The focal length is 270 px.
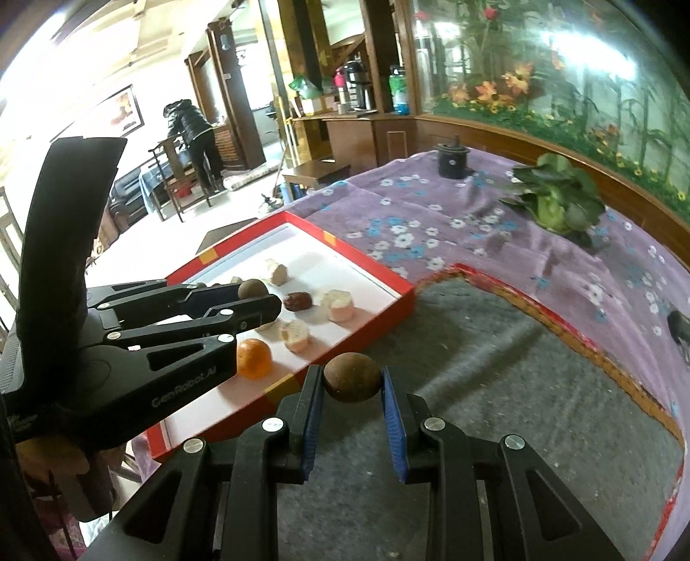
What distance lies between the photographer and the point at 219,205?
255.6 cm

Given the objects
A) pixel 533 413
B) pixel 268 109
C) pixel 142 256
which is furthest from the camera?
pixel 268 109

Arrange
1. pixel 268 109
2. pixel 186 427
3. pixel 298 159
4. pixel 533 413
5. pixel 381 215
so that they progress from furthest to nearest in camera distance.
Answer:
1. pixel 268 109
2. pixel 298 159
3. pixel 381 215
4. pixel 186 427
5. pixel 533 413

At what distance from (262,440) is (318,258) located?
0.267 m

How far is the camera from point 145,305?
12.5 cm

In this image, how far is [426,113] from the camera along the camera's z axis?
3.716 feet

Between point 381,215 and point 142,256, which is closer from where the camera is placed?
point 381,215

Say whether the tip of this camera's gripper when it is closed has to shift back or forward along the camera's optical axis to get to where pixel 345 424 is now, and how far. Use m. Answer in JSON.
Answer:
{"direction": "forward", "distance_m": 0.049}

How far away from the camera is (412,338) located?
22.3 centimetres

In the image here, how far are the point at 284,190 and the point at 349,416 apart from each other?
6.236 feet

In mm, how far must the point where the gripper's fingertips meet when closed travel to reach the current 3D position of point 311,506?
102

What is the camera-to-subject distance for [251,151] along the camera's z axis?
10.112 feet

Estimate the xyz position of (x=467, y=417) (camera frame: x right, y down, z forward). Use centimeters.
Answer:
(8.8, 8.1, 16.9)

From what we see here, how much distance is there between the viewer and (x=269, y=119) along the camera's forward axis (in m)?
3.546

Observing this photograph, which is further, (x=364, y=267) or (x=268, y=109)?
(x=268, y=109)

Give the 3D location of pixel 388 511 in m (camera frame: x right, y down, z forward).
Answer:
(0.026, 0.133, 0.134)

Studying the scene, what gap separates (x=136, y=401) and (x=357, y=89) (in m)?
1.955

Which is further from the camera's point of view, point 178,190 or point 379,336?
point 178,190

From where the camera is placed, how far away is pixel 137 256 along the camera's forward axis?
2193 millimetres

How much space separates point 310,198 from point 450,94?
3.959 feet

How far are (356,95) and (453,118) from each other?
2.430 ft

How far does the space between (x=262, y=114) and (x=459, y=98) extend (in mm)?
3775

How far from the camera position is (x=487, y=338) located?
207mm

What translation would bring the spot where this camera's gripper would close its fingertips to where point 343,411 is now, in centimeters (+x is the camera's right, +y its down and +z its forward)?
(-0.4, 4.0, 5.7)

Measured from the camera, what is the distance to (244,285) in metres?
0.165

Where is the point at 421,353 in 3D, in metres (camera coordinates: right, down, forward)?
(0.060, 0.039, 0.211)

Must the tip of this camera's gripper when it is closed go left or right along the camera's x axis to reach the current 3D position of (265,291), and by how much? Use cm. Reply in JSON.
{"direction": "left", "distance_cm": 5.7}
